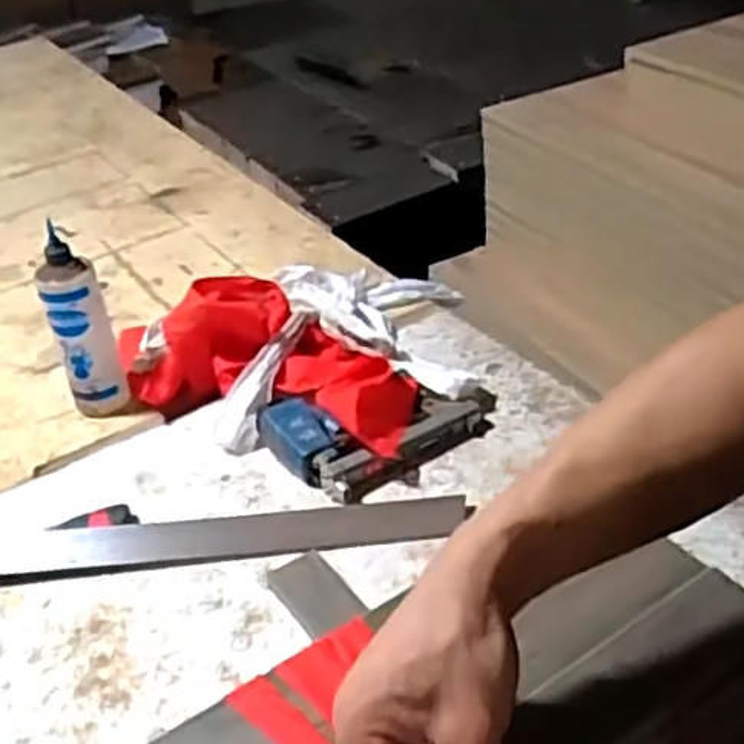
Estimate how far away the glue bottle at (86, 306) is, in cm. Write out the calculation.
Endpoints: (48, 219), (113, 416)
Actual span ≈ 22.3 cm
Span in the image = √((113 - 48)² + (416 - 219)²) = 207 px
Focal length ≈ 950 px
Distance from the camera = focal length · actual span / span in the image = 950 · 22.3 / 207 = 102.3 cm
